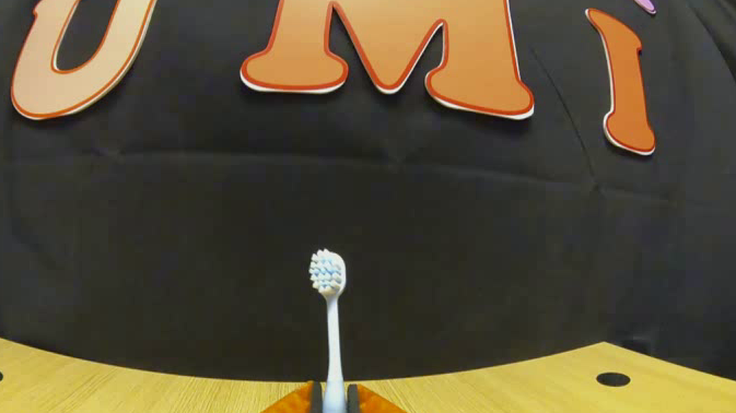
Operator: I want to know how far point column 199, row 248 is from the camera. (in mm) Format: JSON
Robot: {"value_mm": 378}
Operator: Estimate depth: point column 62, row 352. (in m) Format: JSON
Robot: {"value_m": 0.347}
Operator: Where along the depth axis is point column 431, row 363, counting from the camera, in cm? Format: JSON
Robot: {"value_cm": 45.2}
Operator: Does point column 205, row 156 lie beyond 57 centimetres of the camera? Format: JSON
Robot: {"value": false}
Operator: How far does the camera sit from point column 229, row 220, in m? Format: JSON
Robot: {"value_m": 0.382}
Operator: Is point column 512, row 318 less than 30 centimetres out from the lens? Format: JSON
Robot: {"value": false}
